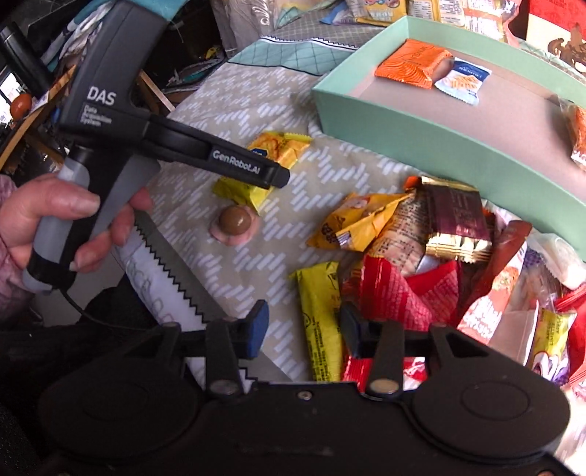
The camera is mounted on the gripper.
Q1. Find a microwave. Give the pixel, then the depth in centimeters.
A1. I can't see the microwave here.

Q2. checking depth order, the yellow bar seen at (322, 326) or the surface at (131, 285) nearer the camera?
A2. The yellow bar seen at (322, 326)

